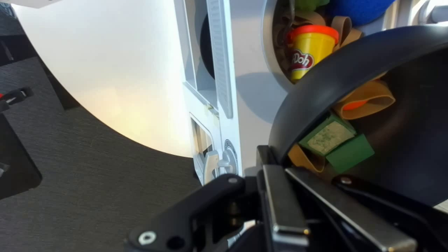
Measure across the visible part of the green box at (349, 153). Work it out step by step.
Actual size ≈ 2.9 cm
Opposite edges: (332, 164), (368, 143)
Apparent size = √((368 − 332)² + (164 − 143)²) = 42 px
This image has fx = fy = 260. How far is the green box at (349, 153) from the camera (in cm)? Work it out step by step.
Distance from the camera = focal length × actual size / apparent size = 260 × 2.9 / 42 = 18.0 cm
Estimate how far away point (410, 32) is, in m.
0.117
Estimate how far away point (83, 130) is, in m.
1.366
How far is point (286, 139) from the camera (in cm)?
13.7
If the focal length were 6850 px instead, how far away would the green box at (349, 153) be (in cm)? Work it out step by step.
Distance from the camera = focal length × actual size / apparent size = 6850 × 2.9 / 42 = 473.0 cm
